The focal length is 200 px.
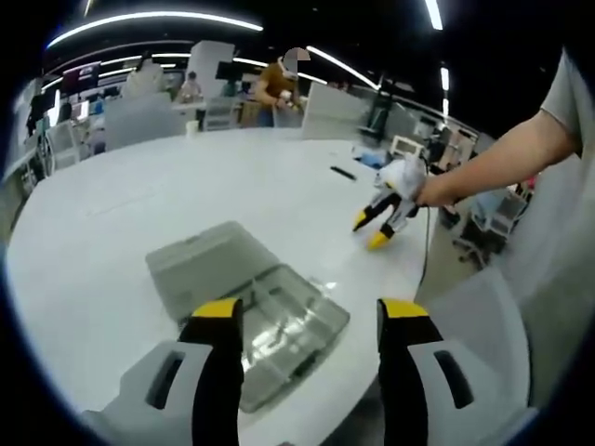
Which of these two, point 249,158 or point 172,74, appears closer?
point 249,158

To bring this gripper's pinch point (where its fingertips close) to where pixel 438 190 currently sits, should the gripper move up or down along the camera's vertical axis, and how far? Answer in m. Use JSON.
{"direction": "up", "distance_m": 0.102}

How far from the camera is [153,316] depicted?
6.93 inches

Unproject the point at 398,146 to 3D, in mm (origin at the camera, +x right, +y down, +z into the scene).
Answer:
(617, -472, 1158)

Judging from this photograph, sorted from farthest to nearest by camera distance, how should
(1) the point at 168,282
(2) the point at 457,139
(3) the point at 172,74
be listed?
(2) the point at 457,139, (3) the point at 172,74, (1) the point at 168,282

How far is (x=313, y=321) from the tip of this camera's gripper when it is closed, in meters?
0.148

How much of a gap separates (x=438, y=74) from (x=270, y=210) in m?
5.365

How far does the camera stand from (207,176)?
1.690ft

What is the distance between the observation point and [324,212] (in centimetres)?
48.1

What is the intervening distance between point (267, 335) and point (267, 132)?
1.185 metres

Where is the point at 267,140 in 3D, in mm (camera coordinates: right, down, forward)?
(-201, -399, 968)

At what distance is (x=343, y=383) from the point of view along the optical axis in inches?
6.71

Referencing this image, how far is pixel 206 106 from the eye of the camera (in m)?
2.262

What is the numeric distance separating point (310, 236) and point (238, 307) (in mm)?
298

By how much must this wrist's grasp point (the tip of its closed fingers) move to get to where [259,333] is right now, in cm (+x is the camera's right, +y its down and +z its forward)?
(-5.4, 9.3, 8.6)

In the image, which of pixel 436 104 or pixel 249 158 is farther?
pixel 436 104

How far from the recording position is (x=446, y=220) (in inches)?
102.26

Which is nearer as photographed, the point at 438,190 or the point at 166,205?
the point at 438,190

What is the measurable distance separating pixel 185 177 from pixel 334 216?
428 mm

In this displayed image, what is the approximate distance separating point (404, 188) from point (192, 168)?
1.910 ft

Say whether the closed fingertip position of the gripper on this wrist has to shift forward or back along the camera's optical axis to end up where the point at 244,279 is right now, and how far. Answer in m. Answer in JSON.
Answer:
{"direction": "forward", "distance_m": 0.120}

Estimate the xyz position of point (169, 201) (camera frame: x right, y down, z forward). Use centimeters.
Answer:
(-31.4, -3.7, 37.8)

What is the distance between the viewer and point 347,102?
1.286 metres

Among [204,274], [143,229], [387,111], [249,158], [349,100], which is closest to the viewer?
[204,274]

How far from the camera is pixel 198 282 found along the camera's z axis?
21.9 cm

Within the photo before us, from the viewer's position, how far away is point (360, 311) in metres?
0.267

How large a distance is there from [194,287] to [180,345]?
18.1 cm
